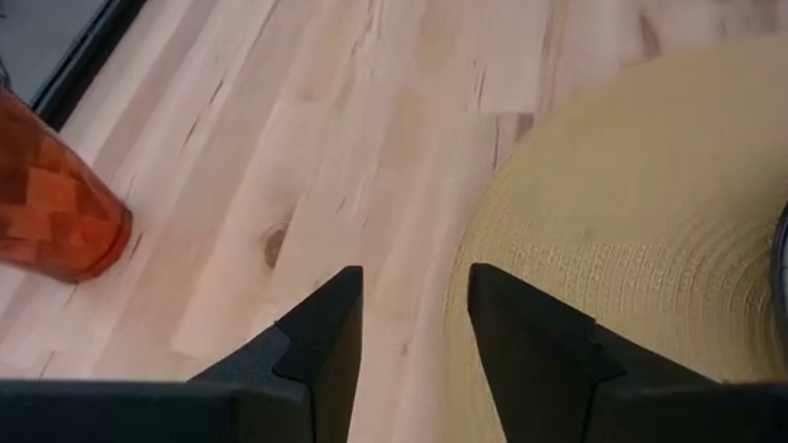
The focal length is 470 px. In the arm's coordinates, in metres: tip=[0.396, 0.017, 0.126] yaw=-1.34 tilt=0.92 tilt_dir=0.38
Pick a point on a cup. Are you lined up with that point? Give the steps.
Cup: at (2, 182)
Spot straight below the gripper: (453, 395)
Offset right in the image ≈ -0.207 m
Offset up in the image ≈ 0.092 m
Image right, in the arm's axes = (cos(yaw), sin(yaw)) = (cos(-1.34), sin(-1.34)) = (0.229, -0.973)
Image up, in the arm's axes = (-sin(yaw), cos(yaw)) = (0.973, 0.229)
Move = offset right × image right + offset up × image up = -0.207 × (0.229, -0.973) + 0.092 × (0.973, 0.229) = (0.042, 0.222) m
Target = tip + move = (0.396, 0.017) + (0.042, 0.222) = (0.438, 0.239) m
Length of the move = √(0.042² + 0.222²) = 0.226 m
Lined up (within 0.02 m)? 0.226 ≥ 0.02, so no
